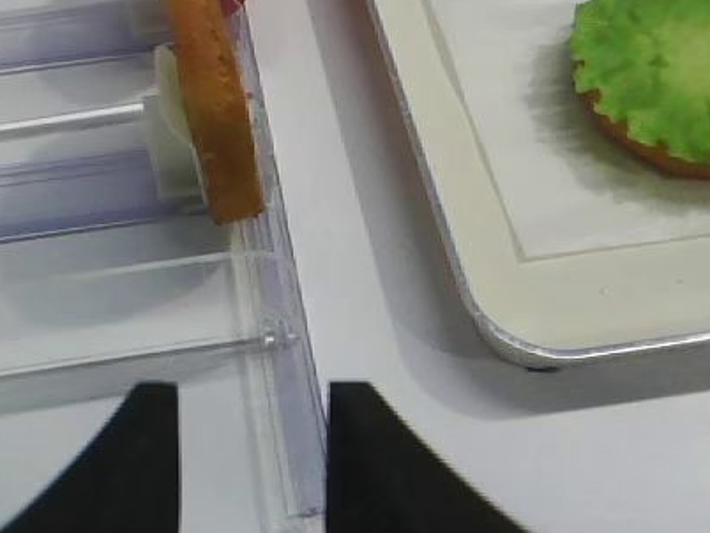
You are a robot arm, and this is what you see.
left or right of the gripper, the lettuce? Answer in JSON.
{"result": "right"}
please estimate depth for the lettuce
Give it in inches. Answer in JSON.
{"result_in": 15.4}
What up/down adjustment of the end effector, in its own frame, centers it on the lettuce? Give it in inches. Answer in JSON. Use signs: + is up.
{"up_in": 0.3}
